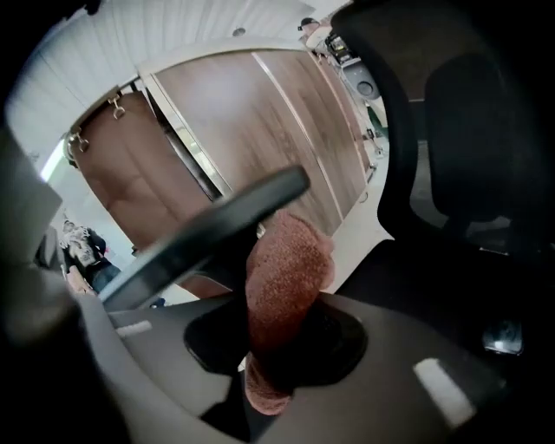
**Where along the depth axis is the cloth at (288, 273), counting from the camera? I need it in m. Roughly is fine.**
0.06 metres

**If you measured straight from the cloth at (288, 273) to point (271, 152) with a ruler, what would you get? I need it in m. Roughly is fine.**
0.39 metres

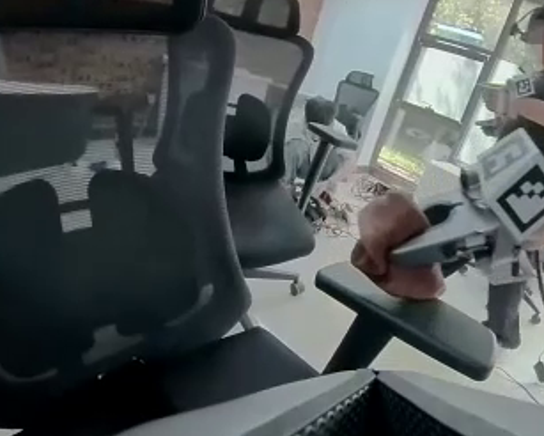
**Where along the depth axis is point (408, 433), counting from the camera? I need it in m. Roughly is fine.**
0.07 metres

**If you measured straight from point (474, 142) to point (408, 433) with a ruler, what would you get? I need it in m. Roughly is fine.**
3.13 metres

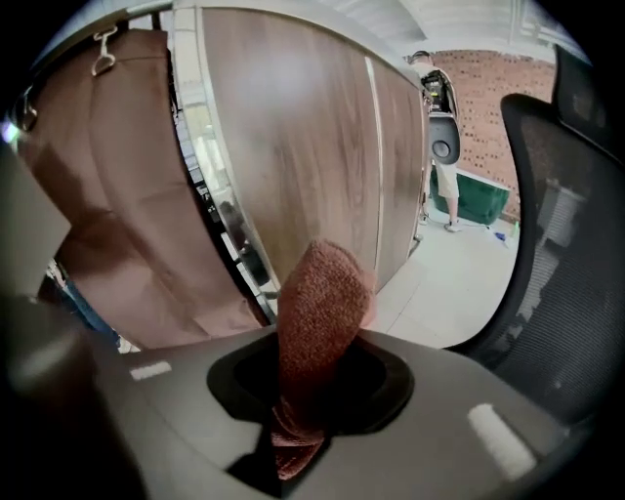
**Where along the depth axis is the cloth at (319, 293), counting from the camera? I need it in m. Roughly is fine.**
0.07 metres

**If you measured straight from point (196, 336) to point (250, 341) with a ruler, what would you get? I need it in m. Roughly is fine.**
0.30 metres

